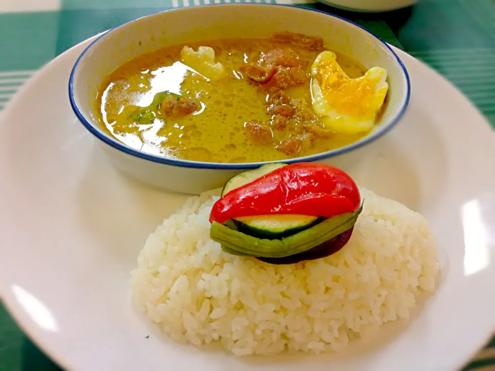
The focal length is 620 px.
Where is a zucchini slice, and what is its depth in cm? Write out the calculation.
Position in the image: (267, 221)
Edges: (231, 178), (291, 234)
Size in pixels = √((291 − 231)² + (234 − 178)²) = 82 px
Actual size ≈ 3.4 cm
Depth = focal length × actual size ÷ size in pixels = 620 × 3.4 ÷ 82 = 25.7 cm
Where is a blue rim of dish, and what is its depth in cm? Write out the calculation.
Position in the image: (236, 165)
Edges: (76, 116), (409, 100)
Size in pixels = √((409 − 76)² + (116 − 100)²) = 333 px
Actual size ≈ 15.7 cm
Depth = focal length × actual size ÷ size in pixels = 620 × 15.7 ÷ 333 = 29.2 cm
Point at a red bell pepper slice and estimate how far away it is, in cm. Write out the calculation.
Position in the image: (292, 194)
Edges: (213, 204), (357, 186)
Size in pixels = √((357 − 213)² + (204 − 186)²) = 145 px
Actual size ≈ 6.0 cm
Depth = focal length × actual size ÷ size in pixels = 620 × 6.0 ÷ 145 = 25.7 cm
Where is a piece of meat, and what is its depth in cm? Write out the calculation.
Position in the image: (277, 69)
Edges: (240, 71), (307, 68)
Size in pixels = √((307 − 240)² + (71 − 68)²) = 67 px
Actual size ≈ 4.2 cm
Depth = focal length × actual size ÷ size in pixels = 620 × 4.2 ÷ 67 = 38.9 cm
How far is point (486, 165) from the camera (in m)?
0.33
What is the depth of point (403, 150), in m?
0.35
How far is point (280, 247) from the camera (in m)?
0.25
